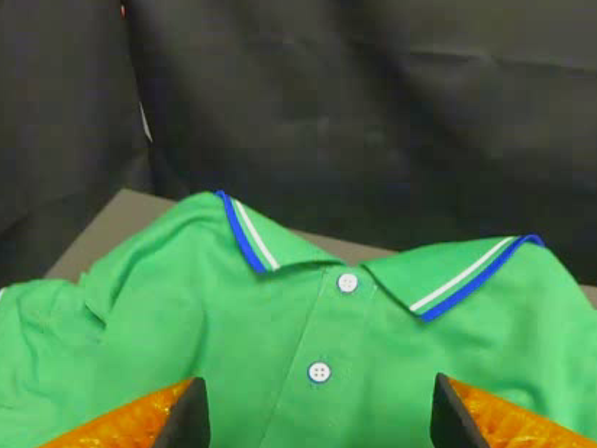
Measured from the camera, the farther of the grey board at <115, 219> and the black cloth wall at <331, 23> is the black cloth wall.
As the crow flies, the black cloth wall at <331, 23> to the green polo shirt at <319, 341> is 64.4 centimetres.
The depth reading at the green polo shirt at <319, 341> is 21.3 centimetres.
